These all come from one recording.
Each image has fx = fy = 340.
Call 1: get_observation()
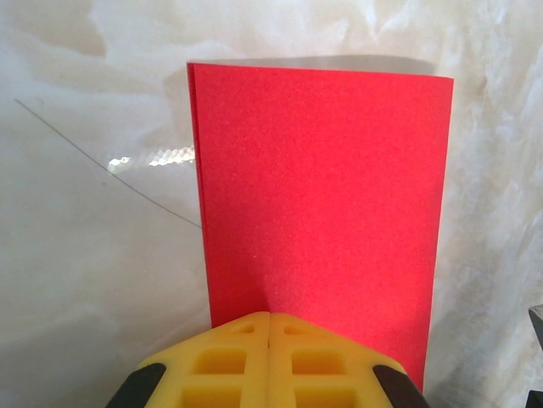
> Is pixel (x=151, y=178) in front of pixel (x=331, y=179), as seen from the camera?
yep
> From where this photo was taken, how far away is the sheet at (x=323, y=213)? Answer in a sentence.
In camera coordinates, the sheet at (x=323, y=213) has a depth of 4 in.
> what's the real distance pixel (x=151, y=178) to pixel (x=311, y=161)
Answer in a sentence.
A straight line from pixel (x=151, y=178) to pixel (x=311, y=161) would be 2 in long.
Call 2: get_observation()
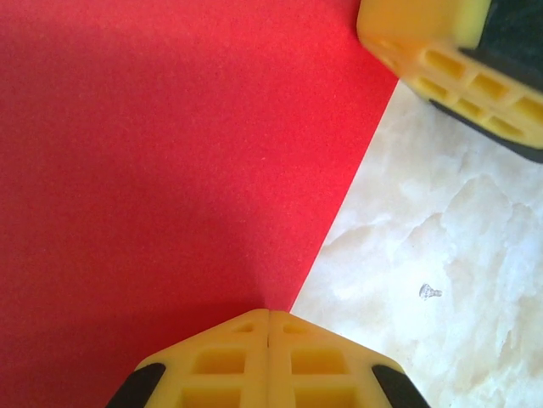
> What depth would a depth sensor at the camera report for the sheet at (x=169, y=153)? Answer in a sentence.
By my estimate, the sheet at (x=169, y=153) is 3 in from the camera.
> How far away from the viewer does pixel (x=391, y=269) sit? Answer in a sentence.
The distance from the camera to pixel (x=391, y=269) is 5 in.
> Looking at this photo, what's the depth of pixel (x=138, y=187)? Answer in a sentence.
In camera coordinates, pixel (x=138, y=187) has a depth of 3 in.
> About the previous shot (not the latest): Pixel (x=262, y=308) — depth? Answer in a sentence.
Pixel (x=262, y=308) is at a depth of 4 in.
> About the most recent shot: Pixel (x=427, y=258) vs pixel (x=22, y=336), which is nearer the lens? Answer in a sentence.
Between pixel (x=427, y=258) and pixel (x=22, y=336), the one closer to the camera is pixel (x=22, y=336).
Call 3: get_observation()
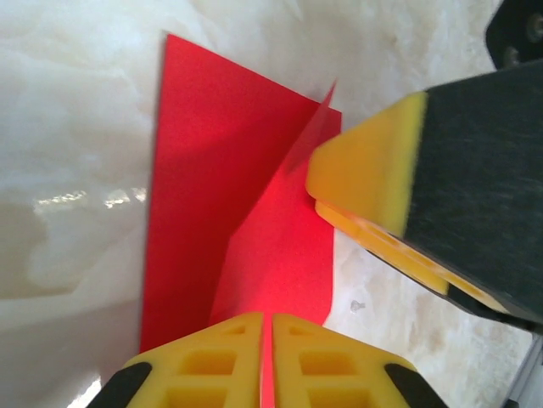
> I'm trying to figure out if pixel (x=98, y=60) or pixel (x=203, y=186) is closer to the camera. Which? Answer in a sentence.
Between pixel (x=98, y=60) and pixel (x=203, y=186), the one closer to the camera is pixel (x=98, y=60).
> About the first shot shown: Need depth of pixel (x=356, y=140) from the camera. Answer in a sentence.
The distance from the camera to pixel (x=356, y=140) comes out to 4 in.
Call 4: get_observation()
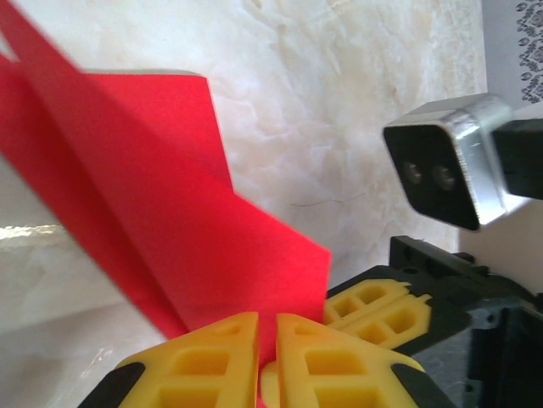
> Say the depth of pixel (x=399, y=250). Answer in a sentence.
Pixel (x=399, y=250) lies at roughly 6 in from the camera.
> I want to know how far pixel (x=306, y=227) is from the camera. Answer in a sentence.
Pixel (x=306, y=227) appears at a camera distance of 7 in.
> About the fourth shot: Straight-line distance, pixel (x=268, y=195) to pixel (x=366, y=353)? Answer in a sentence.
Taking depth into account, pixel (x=268, y=195) and pixel (x=366, y=353) are 4 in apart.
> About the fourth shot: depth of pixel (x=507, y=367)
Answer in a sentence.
Pixel (x=507, y=367) has a depth from the camera of 4 in.
